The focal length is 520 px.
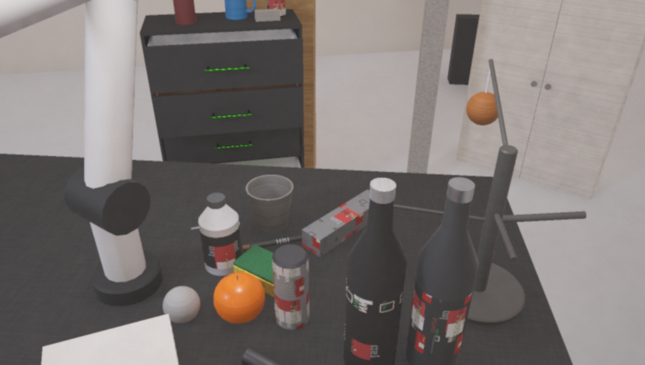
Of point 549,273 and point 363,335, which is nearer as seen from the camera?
point 363,335

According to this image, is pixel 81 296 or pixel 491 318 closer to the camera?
pixel 491 318

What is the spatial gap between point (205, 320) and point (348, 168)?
73.67 inches

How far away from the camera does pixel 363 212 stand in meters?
1.01

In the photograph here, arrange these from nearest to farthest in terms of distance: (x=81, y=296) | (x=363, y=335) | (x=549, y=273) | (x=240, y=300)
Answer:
1. (x=363, y=335)
2. (x=240, y=300)
3. (x=81, y=296)
4. (x=549, y=273)

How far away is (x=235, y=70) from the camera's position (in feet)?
5.50

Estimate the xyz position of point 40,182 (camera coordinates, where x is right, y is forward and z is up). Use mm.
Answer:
(-633, 1167, -1)

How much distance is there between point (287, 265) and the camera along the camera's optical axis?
73.7 centimetres

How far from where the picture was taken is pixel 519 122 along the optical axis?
2.44m

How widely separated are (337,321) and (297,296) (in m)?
0.10

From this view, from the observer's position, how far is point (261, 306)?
2.633ft

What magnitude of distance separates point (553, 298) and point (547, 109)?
0.90m

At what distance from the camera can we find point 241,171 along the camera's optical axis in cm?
121.5

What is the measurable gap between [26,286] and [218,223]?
0.35 metres

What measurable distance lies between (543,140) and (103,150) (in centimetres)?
214.2

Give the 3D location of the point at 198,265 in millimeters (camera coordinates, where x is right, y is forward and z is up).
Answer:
(-223, 936, -149)

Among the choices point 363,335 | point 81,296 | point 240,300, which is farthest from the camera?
point 81,296

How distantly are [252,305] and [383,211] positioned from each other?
0.29m

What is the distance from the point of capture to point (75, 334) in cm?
79.8

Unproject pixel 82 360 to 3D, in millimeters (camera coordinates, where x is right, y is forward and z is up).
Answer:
(-317, 687, -236)

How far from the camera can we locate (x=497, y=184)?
0.76 m

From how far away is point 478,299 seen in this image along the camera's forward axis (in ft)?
2.78

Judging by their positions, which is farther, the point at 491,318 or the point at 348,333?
the point at 491,318
